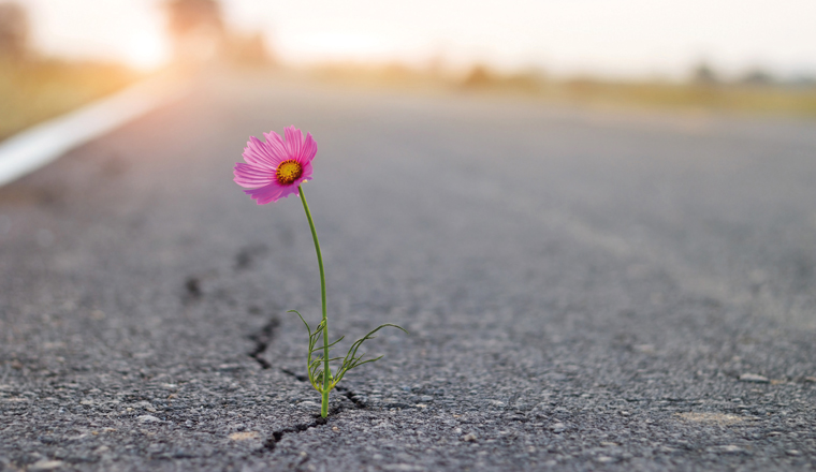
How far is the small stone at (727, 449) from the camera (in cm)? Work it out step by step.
Opposite edges: (711, 448), (742, 449)
Real size ≈ 1.9 cm
Size in the image = √((742 − 711)² + (449 − 448)²) = 31 px
Focal length ≈ 1550 px
Distance = focal length × real size / size in the image = 1550 × 1.9 / 31 = 95.0 cm
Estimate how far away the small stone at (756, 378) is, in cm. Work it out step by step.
Opposite edges: (738, 377), (769, 380)
Real size ≈ 2.2 cm
Size in the image = √((769 − 738)² + (380 − 377)²) = 31 px
Distance = focal length × real size / size in the image = 1550 × 2.2 / 31 = 110.0 cm
